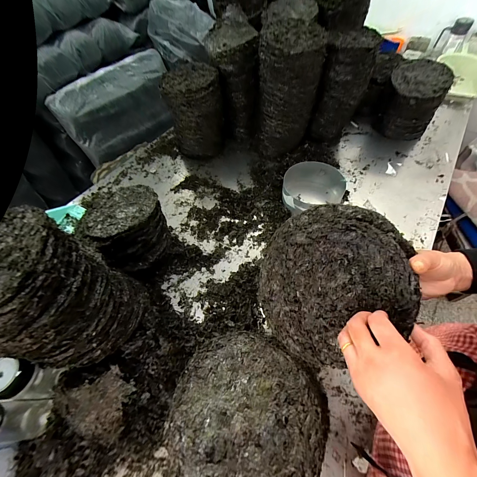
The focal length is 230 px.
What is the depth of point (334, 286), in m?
0.294
